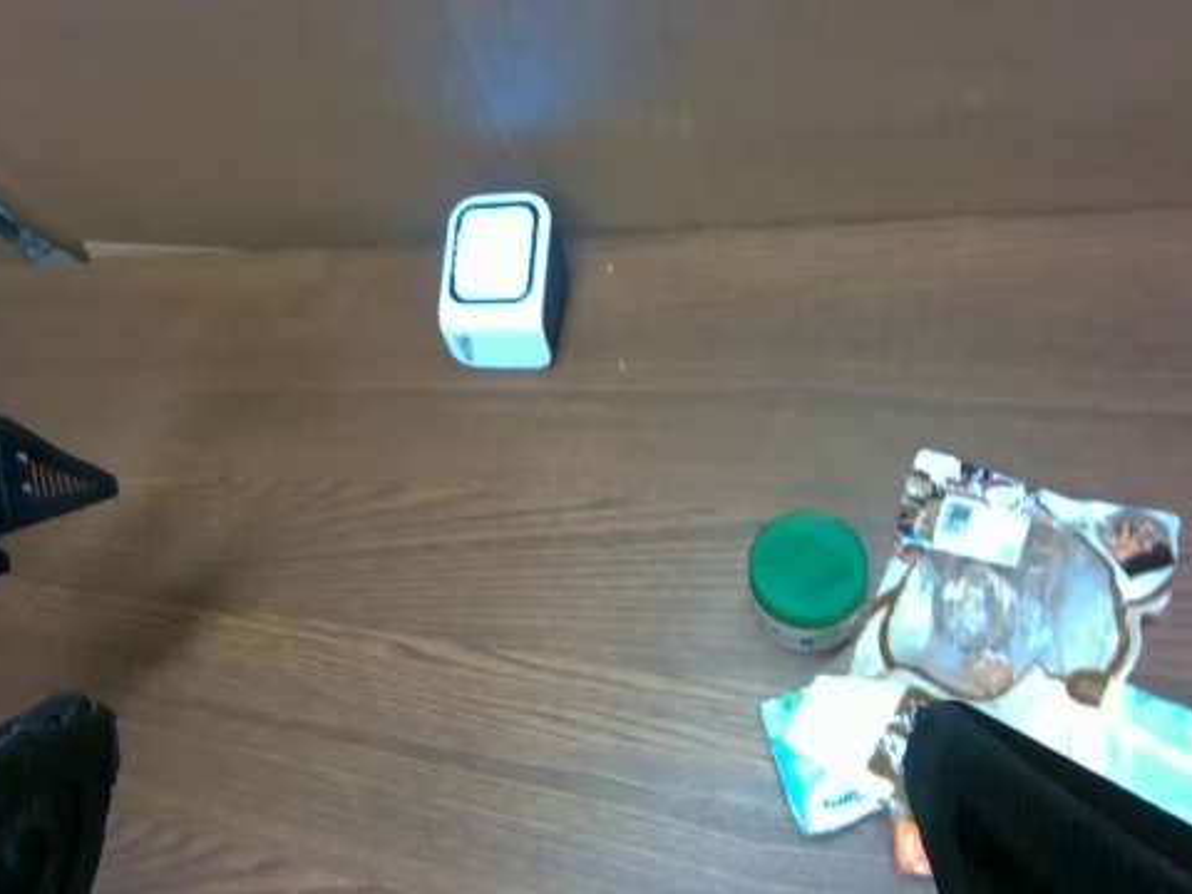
Width-wise, the green lid at [810, 557] comes in at 6.3 cm.
From where the picture was taken, the green lid at [810, 557] is about 45.6 cm away.
